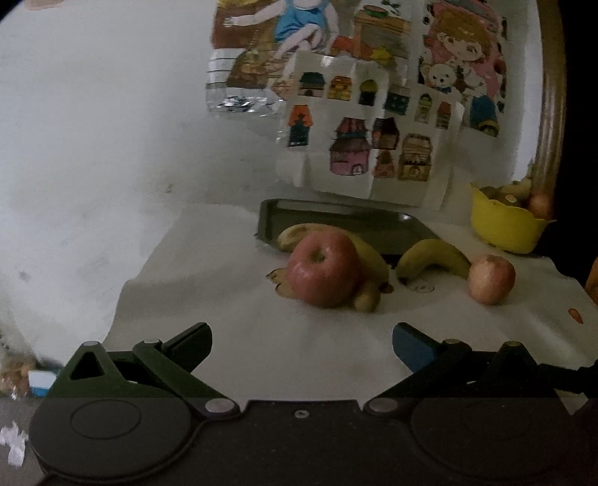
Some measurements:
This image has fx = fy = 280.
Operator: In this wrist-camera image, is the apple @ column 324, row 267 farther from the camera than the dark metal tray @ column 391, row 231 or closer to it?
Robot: Closer.
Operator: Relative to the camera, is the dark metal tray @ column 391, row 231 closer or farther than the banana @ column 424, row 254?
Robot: Farther.
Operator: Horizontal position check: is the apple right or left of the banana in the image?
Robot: Left.
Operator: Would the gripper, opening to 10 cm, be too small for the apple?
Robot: No.
